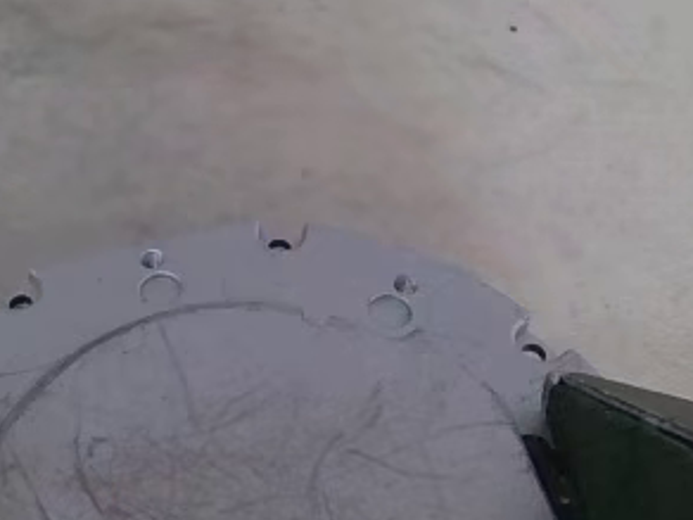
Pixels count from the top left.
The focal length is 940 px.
Q1. What depth does the camera see pixel x=278, y=468 at? Roughly is fine.
A1. I'd estimate 94 millimetres.

Q2. how far away is pixel x=55, y=127 from the camera in this shot
Roughly is fine.
A2. Estimated at 168 millimetres.

Q3. What's the distance from my viewpoint to pixel x=236, y=160? Roughly is fine.
A3. I'd estimate 169 millimetres.

Q4. Report the depth value at pixel x=3, y=392. Roughly is fine.
A4. Close to 98 millimetres.

Q5. the depth at pixel x=107, y=217? Roughly is fine.
A5. Estimated at 156 millimetres.

Q6. Give me the depth of pixel x=342, y=136. Roughly is fine.
A6. Pixel x=342, y=136 sits about 177 millimetres away.

